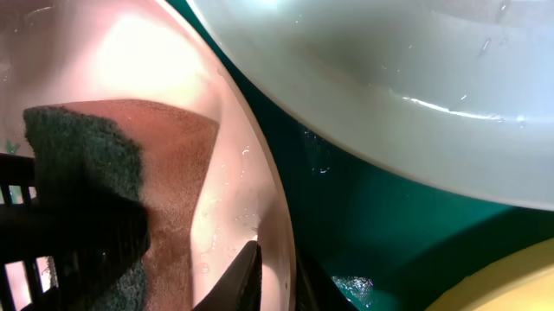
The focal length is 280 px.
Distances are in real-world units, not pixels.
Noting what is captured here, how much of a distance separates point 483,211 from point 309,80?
64 millimetres

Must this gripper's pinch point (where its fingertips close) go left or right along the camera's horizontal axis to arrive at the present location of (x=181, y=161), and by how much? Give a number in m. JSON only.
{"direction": "left", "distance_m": 0.031}

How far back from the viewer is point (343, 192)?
3.63 inches

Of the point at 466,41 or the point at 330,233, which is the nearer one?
the point at 466,41

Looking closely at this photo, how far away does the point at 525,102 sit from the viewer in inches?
2.62

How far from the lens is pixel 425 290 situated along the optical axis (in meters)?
0.09

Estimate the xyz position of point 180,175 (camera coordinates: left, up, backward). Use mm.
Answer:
(32, -7, -97)

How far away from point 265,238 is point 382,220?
0.127 ft

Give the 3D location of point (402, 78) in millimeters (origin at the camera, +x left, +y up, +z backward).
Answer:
(-34, 20, -74)

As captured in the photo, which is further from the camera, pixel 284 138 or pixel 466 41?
pixel 284 138

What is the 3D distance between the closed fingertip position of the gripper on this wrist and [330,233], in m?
0.02

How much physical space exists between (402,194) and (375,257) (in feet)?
0.08

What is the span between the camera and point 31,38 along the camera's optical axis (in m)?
0.11

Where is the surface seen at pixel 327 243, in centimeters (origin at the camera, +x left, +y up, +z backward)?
(-1.8, -3.1, -9.7)

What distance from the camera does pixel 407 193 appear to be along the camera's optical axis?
87mm

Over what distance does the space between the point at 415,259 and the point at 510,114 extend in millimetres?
51

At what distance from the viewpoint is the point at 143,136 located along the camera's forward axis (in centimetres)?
9.0

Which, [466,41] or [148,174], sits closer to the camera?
[466,41]

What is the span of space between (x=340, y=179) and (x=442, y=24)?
50 millimetres

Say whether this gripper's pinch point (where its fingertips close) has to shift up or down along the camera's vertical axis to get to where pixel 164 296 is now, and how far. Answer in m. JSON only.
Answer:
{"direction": "down", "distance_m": 0.020}

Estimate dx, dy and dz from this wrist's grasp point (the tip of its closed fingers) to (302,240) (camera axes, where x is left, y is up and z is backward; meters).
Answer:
(-0.010, 0.004, -0.005)

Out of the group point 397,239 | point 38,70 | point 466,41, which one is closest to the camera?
point 466,41

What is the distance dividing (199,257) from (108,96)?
69 millimetres

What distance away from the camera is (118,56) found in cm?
9.7

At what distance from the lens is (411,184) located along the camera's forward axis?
0.281ft

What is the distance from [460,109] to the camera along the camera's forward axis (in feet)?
0.23

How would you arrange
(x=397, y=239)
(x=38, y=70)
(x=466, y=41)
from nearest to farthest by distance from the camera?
(x=466, y=41) < (x=397, y=239) < (x=38, y=70)
